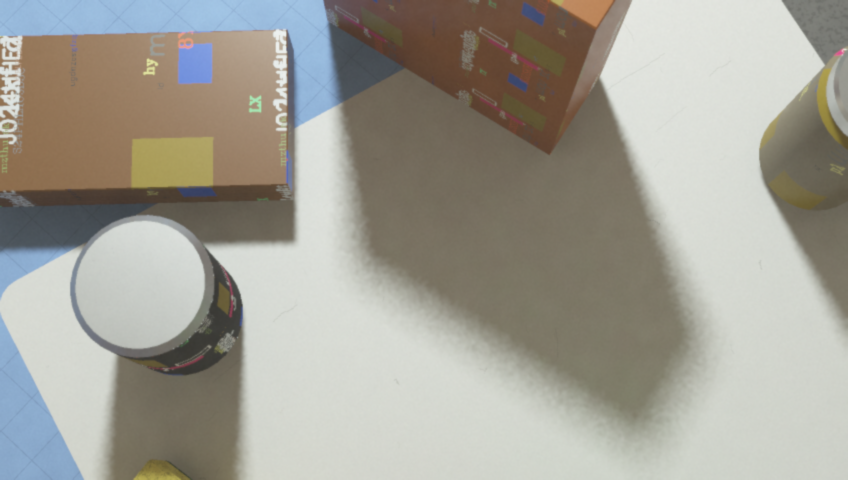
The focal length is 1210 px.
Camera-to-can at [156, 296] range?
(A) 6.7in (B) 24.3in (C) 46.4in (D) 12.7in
B

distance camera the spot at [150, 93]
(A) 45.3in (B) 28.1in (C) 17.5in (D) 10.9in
B

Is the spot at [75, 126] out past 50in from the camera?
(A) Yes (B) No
B

